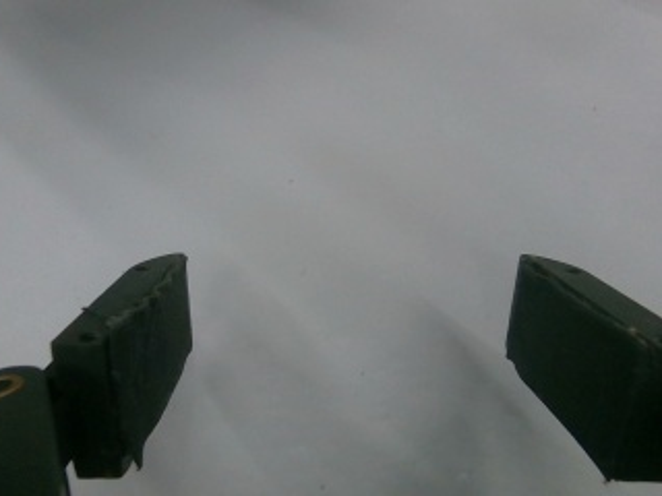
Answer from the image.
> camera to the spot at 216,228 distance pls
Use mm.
Depth: 128 mm.
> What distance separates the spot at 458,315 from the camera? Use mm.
Estimated at 123 mm.
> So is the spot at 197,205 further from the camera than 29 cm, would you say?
no
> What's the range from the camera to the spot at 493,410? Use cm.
That's 11.1 cm.
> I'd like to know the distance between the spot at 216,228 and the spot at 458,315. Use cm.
My estimate is 7.2 cm.
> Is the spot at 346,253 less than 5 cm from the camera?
no
